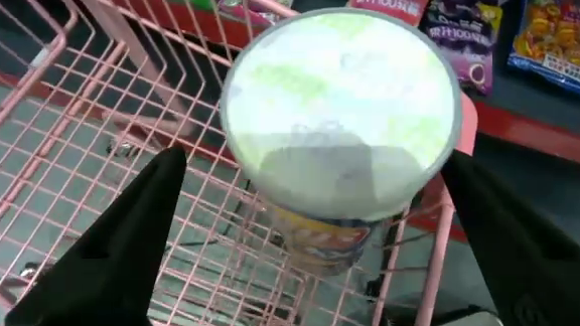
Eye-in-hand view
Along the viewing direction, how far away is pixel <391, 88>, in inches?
about 3.6 in
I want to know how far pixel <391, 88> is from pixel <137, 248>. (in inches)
about 3.2 in
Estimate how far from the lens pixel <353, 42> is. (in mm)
about 97 mm
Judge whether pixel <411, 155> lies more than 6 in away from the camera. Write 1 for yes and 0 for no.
0
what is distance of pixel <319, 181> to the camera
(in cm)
about 8.4 cm
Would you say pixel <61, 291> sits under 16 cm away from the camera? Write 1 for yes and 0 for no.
1
